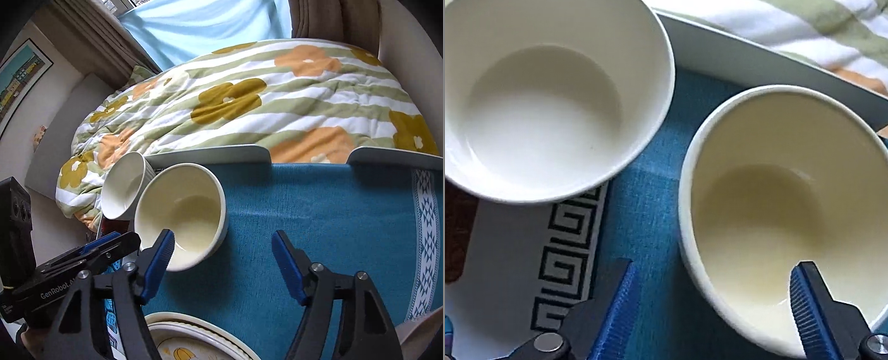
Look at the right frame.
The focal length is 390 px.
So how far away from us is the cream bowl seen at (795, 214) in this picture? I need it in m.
Approximately 0.193 meters
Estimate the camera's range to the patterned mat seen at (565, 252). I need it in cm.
Approximately 17.3 centimeters
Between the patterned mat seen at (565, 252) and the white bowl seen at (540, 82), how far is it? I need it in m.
Approximately 0.084 meters
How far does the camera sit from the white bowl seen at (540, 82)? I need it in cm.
Approximately 18.5 centimeters
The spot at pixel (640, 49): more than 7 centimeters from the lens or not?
Yes
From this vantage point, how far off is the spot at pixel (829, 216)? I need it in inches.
Approximately 7.3 inches
